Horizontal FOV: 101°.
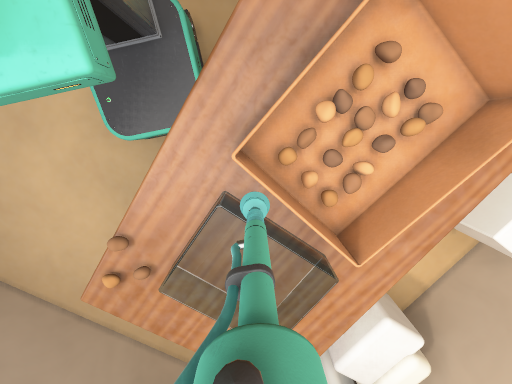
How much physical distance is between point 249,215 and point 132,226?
0.609 metres

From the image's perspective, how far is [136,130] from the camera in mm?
992

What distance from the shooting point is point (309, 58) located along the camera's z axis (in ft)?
1.730

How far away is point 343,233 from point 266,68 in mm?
515

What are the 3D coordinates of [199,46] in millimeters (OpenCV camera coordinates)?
(-300, -774, 1119)

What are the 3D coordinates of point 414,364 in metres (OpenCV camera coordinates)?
(0.925, 1.006, 1.227)

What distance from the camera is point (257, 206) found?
0.214 metres

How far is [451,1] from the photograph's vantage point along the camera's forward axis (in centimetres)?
44.0

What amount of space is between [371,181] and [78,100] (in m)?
1.539

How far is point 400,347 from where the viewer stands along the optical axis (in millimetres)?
1238

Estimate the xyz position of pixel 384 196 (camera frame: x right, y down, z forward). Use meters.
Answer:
(0.375, 0.013, 0.615)

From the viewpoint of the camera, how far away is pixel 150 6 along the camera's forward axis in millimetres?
836

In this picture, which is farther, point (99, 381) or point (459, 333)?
point (99, 381)

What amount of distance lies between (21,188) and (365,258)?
6.403 ft

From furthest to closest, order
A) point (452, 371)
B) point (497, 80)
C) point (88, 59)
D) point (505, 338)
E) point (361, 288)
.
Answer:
point (452, 371)
point (505, 338)
point (361, 288)
point (497, 80)
point (88, 59)

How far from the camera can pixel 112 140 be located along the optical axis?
1257 millimetres

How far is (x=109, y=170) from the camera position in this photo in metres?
1.310

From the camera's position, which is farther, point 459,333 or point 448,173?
point 459,333

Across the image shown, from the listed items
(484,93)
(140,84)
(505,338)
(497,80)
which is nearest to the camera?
(497,80)

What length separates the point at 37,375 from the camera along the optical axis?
127.8cm

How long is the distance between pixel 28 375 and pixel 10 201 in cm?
106.6

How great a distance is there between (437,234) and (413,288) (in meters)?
1.264
